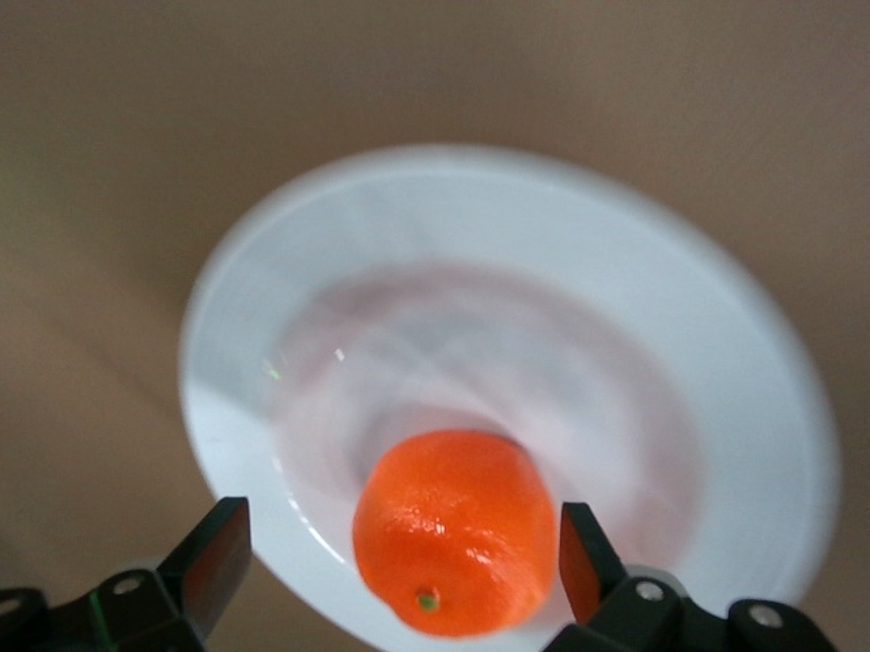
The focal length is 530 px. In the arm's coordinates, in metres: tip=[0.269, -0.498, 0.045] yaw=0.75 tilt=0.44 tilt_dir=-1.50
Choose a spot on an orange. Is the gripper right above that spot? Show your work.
Orange: pixel (456, 531)
Spot straight below the gripper: (407, 528)
Gap right in the image ~ 0.015 m
Gap up in the image ~ 0.000 m
Image right, in the arm's axes = (cos(yaw), sin(yaw)) = (cos(0.75), sin(0.75)) = (0.732, 0.682)
Image up, in the arm's axes = (-sin(yaw), cos(yaw)) = (-0.682, 0.732)
Move = gap right * image right + gap up * image up = 0.015 * (0.732, 0.682) + 0.000 * (-0.682, 0.732) = (0.011, 0.010) m
Goal = tip + move = (0.269, -0.498) + (0.011, 0.010) = (0.280, -0.488) m
Length of the move = sqrt(0.011**2 + 0.010**2) = 0.015 m
Lined up (within 0.02 m)? 0.015 < 0.02, so yes
